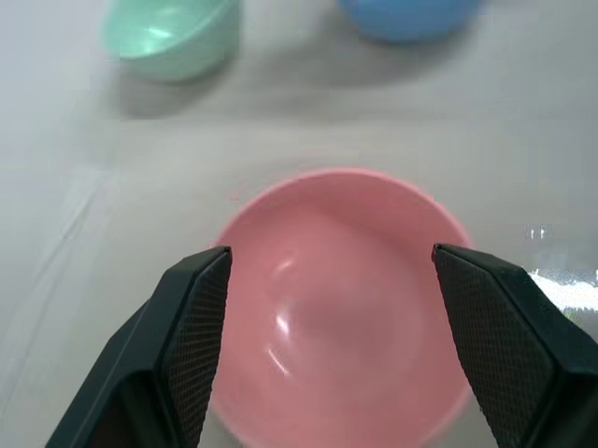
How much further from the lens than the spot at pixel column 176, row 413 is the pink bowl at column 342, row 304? roughly 152 millimeters
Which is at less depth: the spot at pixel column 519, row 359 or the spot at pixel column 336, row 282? the spot at pixel column 519, row 359
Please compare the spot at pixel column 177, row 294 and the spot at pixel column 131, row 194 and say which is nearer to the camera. the spot at pixel column 177, row 294
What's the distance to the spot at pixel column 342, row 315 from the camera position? roughly 210 millimeters
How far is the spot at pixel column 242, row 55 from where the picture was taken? roughly 337 millimeters
